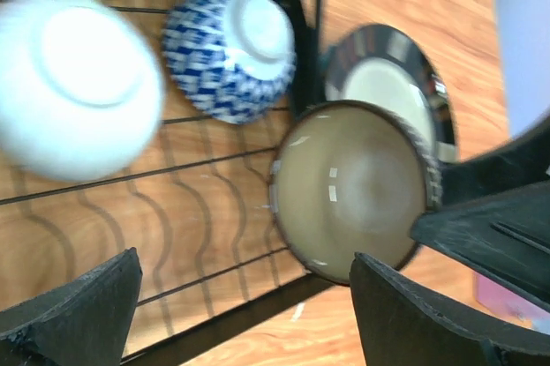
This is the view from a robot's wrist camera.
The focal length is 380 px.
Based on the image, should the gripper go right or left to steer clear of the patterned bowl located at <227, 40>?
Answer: right
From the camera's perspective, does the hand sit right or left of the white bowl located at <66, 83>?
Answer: right
